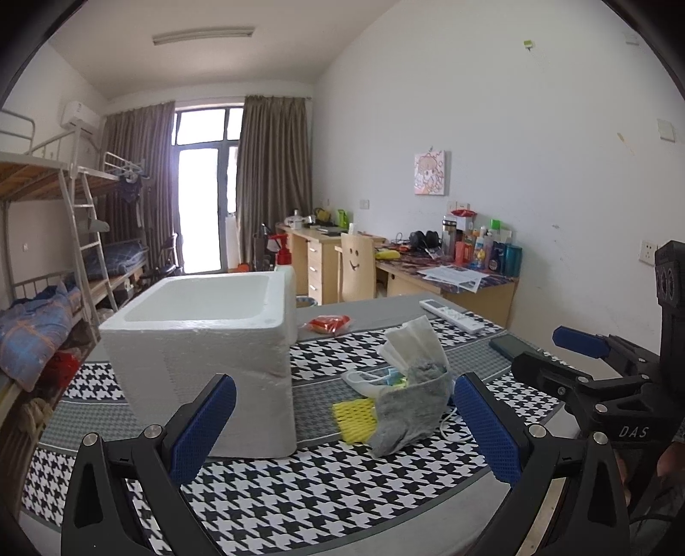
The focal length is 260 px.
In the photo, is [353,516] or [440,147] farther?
[440,147]

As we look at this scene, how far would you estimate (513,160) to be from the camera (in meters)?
0.99

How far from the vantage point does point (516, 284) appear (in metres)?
1.12

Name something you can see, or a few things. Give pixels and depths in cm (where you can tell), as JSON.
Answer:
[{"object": "red snack packet", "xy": [329, 323], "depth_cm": 52.1}, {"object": "grey sock", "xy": [406, 412], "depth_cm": 27.2}, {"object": "open white foam box", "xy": [201, 354], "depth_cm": 18.3}, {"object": "houndstooth table", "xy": [300, 505], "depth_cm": 18.9}, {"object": "yellow foam net", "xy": [355, 418]}]

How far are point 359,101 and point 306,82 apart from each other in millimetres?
1893

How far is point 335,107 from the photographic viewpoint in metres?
2.68

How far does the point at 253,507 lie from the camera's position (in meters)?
0.18

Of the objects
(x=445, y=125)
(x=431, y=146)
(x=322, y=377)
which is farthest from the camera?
(x=431, y=146)

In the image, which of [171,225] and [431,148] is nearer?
[431,148]

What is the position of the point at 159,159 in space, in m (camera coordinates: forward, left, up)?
(2.650, 2.605, 1.954)

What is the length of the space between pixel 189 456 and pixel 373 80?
283.6 centimetres

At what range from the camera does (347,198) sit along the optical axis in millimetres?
2726

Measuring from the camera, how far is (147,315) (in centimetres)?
23.3

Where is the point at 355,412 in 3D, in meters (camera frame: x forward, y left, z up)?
(0.307, -0.013, -0.143)

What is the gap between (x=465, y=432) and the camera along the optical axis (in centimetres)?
27.7

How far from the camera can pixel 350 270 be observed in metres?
1.46

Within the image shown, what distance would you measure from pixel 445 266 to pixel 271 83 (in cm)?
399.3

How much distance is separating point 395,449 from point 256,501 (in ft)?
0.52
